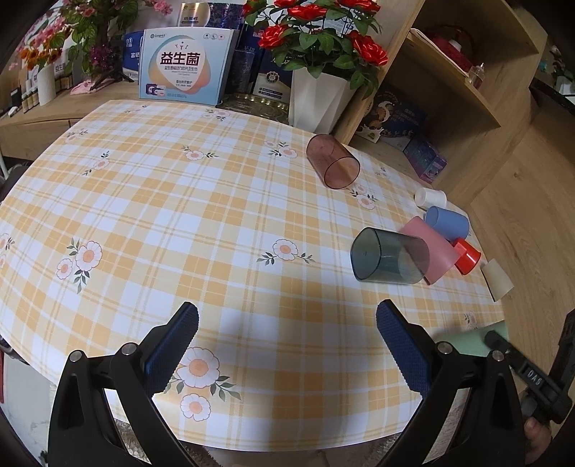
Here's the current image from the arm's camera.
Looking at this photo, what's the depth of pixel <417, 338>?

0.072m

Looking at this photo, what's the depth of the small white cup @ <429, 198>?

0.433m

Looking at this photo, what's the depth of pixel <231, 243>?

0.248m

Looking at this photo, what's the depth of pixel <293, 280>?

0.245m

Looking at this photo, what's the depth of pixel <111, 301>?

0.160m

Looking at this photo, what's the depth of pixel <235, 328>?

0.193m

